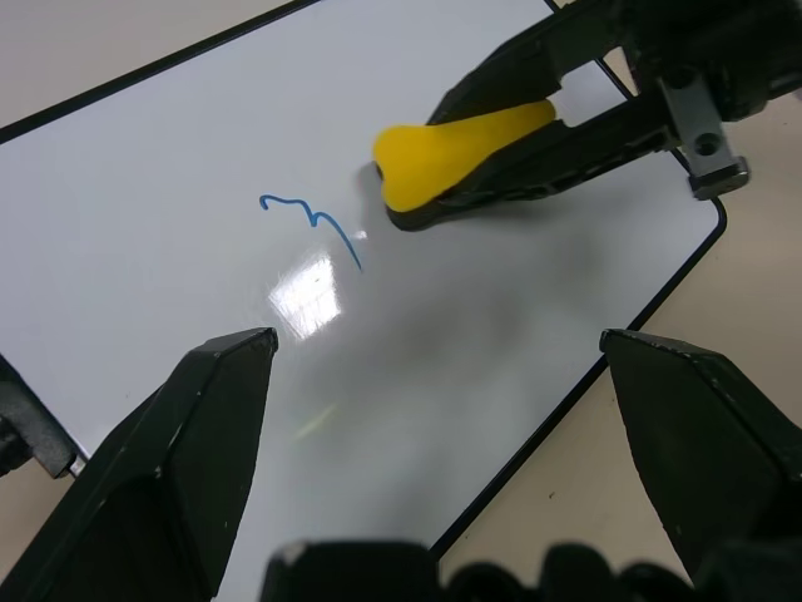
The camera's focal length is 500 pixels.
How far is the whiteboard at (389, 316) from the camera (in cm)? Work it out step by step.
Physical span ~ 18.7 cm
Endpoints: (178, 66), (508, 458)
Span in pixels = sqrt((508 - 178)**2 + (458 - 66)**2) = 512 px
Depth = focal length * physical span / span in pixels = 500 * 18.7 / 512 = 18.3 cm
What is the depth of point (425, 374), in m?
0.176
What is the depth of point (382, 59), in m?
0.208
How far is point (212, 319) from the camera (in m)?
0.160
